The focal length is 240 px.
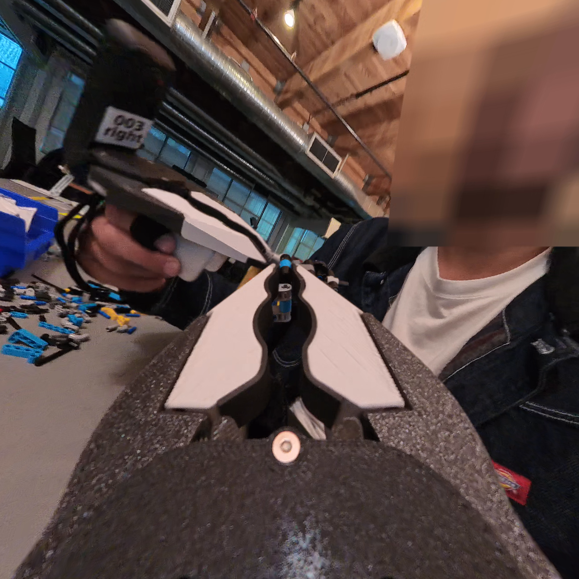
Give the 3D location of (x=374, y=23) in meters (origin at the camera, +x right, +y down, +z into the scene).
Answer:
(0.793, -2.493, 2.278)

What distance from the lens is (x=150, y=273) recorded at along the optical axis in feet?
0.70

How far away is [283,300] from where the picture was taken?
14.9cm

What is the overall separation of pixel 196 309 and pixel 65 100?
7378mm

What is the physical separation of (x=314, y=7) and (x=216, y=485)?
3888mm

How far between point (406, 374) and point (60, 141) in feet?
24.00

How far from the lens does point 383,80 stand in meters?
2.99

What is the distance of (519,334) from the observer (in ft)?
0.85

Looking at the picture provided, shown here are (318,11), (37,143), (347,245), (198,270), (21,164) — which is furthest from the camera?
(37,143)

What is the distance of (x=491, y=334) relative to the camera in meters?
0.28

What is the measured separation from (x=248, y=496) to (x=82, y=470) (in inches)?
1.46

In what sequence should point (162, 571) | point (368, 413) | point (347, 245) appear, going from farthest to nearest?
point (347, 245)
point (368, 413)
point (162, 571)

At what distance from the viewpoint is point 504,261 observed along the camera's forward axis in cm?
29.5

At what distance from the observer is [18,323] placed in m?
0.30

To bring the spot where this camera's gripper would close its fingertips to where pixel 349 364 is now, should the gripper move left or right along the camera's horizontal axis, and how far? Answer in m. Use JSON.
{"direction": "right", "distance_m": 0.018}

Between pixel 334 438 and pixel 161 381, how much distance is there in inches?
1.93

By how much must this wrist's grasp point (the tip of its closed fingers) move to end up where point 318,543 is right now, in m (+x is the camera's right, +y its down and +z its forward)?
(0.005, 0.056, -0.113)

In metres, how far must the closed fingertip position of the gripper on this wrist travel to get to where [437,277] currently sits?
0.27

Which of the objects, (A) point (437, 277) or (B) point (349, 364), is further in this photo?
(A) point (437, 277)

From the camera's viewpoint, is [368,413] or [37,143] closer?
[368,413]

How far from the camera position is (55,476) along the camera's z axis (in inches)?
6.89

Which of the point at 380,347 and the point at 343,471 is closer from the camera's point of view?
the point at 343,471

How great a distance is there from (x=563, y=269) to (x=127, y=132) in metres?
0.43

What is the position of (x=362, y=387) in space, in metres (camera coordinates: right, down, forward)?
(0.020, 0.027, 0.068)

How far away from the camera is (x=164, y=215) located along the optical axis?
16.6cm

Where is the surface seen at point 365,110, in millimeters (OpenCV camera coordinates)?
(1110, -2610, 3543)

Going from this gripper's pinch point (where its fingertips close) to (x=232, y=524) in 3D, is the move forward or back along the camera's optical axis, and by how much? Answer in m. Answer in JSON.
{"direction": "back", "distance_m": 0.111}
